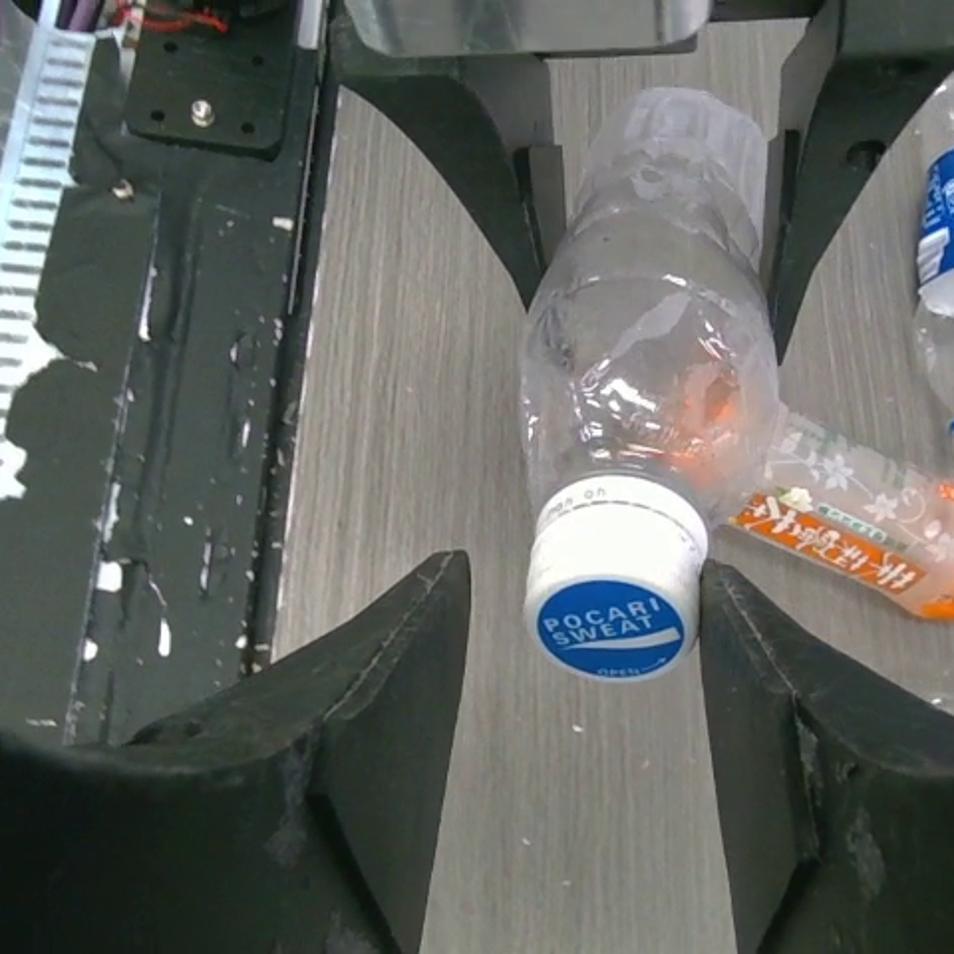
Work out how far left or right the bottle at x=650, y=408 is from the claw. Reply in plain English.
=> Roughly 1.3 cm to the right for the bottle at x=650, y=408.
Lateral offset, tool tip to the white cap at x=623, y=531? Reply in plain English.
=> About 0.7 cm to the right.
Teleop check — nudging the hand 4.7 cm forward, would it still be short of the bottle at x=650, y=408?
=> No
